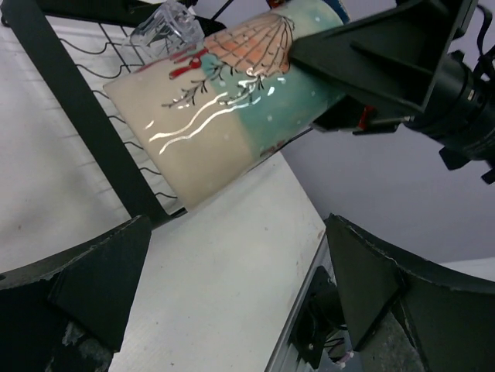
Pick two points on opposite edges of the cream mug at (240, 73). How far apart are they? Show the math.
True size ≈ 7.4 cm
Edges: (214, 34), (285, 141)
Size in pixels = √((285 − 214)² + (141 − 34)²) = 128 px
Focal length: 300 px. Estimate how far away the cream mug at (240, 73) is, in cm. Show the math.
Distance from the camera = focal length × true size / size in pixels = 300 × 7.4 / 128 = 17.3 cm
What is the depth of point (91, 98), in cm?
29.7
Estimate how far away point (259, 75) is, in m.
0.17
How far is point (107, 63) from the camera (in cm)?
40.0
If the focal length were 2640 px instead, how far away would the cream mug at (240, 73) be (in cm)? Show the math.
Distance from the camera = focal length × true size / size in pixels = 2640 × 7.4 / 128 = 152.6 cm
